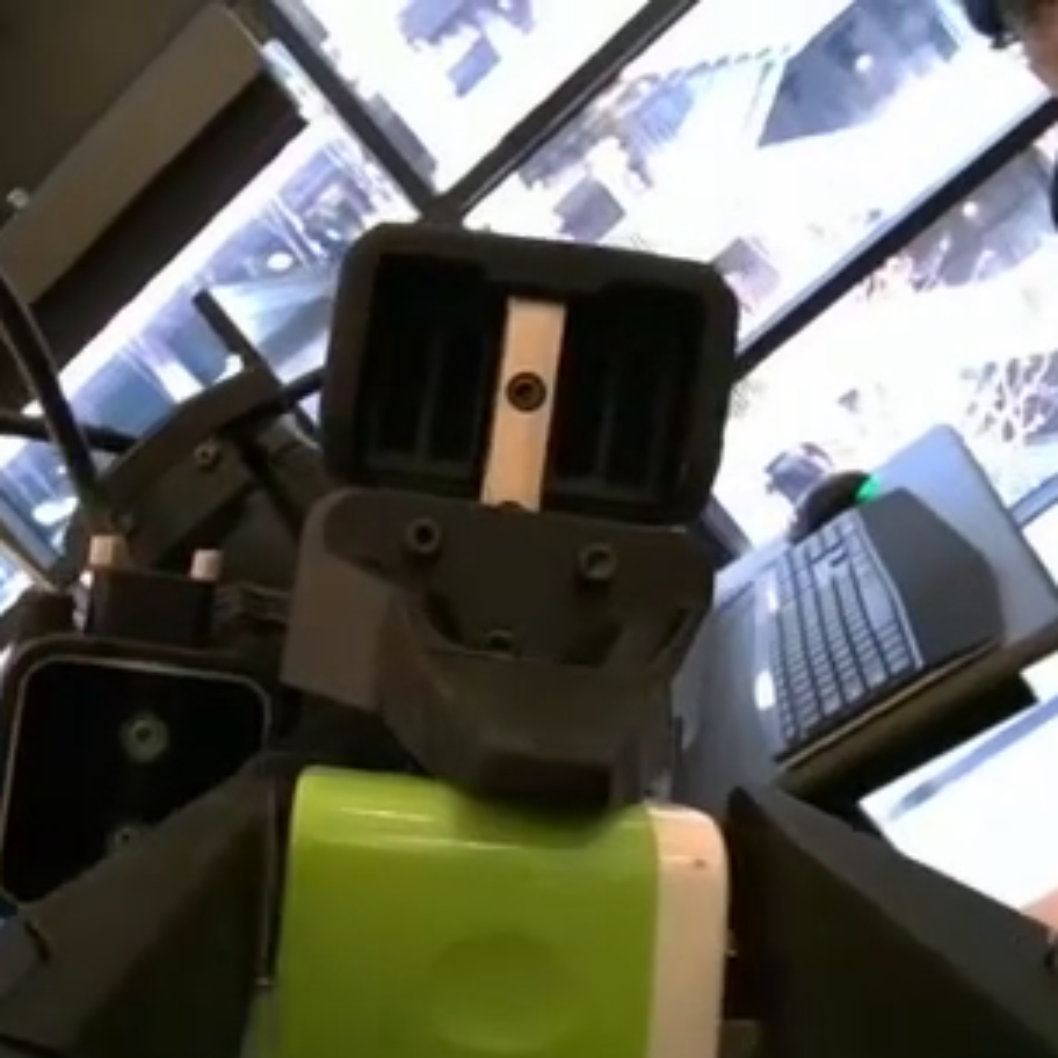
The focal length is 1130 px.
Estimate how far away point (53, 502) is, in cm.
348.7
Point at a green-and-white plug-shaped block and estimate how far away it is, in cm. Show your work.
Pixel: (492, 1017)
Endpoints: (278, 951), (718, 995)
Size in the image = √((718 − 278)² + (995 − 951)²) = 442 px
Physical size ≈ 3.7 cm
Distance = focal length × physical size ÷ size in the image = 1130 × 3.7 ÷ 442 = 9.5 cm
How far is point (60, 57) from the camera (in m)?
3.068
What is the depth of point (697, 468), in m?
0.177
